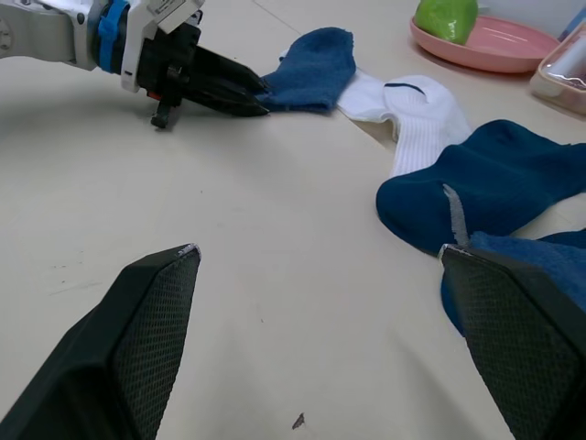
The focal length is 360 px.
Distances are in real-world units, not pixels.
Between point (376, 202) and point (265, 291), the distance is 0.095 m.
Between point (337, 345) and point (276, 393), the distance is 0.035 m.
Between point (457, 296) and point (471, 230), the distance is 0.124 m.
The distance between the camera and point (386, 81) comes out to 0.372 m.
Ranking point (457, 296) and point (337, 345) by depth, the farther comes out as point (337, 345).
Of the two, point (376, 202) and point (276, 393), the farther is point (376, 202).
